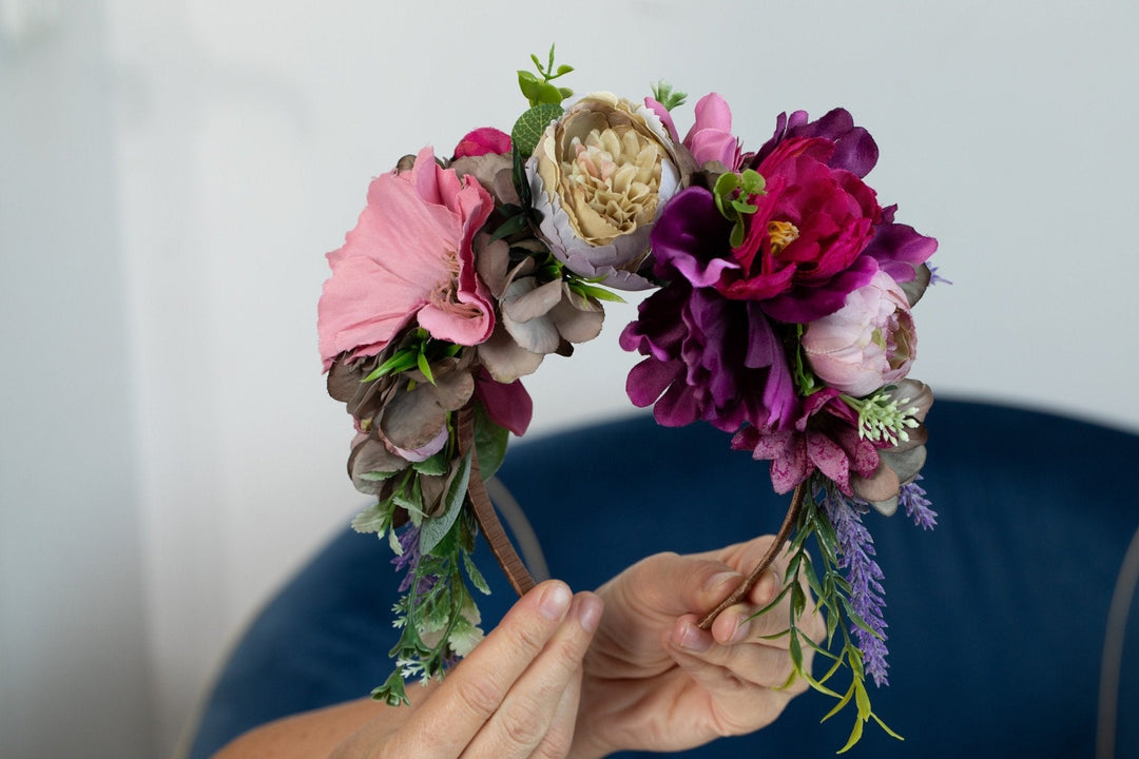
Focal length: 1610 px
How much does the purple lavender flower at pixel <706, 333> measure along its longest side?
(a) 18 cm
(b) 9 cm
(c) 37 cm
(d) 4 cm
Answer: (b) 9 cm
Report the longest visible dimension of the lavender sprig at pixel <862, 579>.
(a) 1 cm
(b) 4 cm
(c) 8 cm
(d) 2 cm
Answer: (c) 8 cm
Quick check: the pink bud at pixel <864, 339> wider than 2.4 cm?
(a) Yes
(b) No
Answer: (a) Yes
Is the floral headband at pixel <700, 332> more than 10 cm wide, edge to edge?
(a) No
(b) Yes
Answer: (b) Yes
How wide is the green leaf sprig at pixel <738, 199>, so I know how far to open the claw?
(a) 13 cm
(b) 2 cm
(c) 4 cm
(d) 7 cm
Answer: (b) 2 cm
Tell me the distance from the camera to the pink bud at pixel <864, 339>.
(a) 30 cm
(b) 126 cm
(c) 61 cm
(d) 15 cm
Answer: (c) 61 cm
